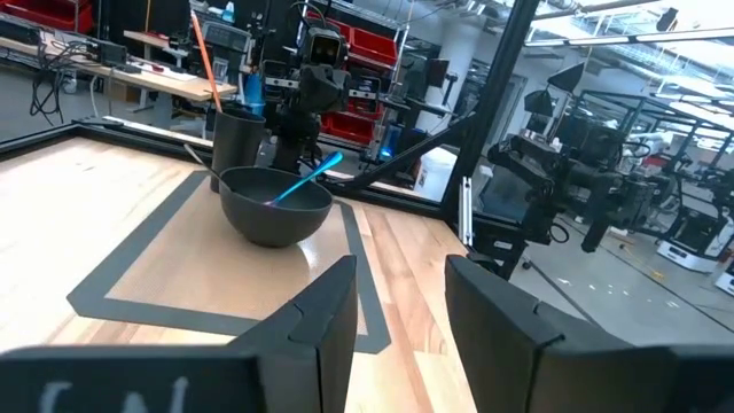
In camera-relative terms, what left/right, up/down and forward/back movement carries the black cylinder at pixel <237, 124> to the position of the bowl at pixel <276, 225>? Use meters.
Right by 0.088 m, down by 0.147 m, back by 0.114 m.
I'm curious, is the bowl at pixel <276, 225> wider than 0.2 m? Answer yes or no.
No.
